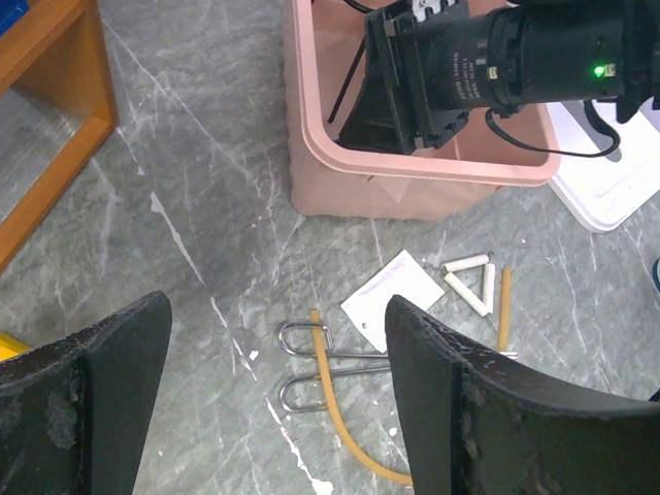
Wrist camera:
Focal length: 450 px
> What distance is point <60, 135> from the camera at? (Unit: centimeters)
39.2 centimeters
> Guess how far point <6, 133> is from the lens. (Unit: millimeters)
376 millimeters
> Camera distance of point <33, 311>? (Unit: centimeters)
33.8 centimeters
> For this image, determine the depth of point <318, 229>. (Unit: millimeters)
445 millimeters
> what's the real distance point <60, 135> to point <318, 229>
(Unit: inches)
10.1 inches
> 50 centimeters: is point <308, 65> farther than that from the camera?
Nope
